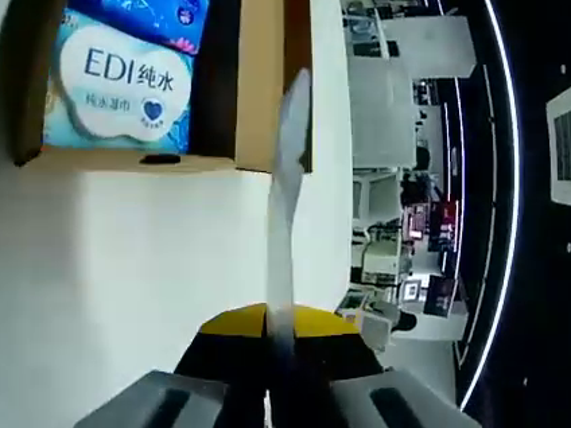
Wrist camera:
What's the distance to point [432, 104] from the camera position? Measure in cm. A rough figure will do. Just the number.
459

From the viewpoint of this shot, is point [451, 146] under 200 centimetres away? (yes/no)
no

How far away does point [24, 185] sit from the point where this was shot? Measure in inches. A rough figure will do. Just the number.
5

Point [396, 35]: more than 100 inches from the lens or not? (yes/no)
yes

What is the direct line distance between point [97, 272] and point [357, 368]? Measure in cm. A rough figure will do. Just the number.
22

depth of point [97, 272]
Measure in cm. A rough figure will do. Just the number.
20

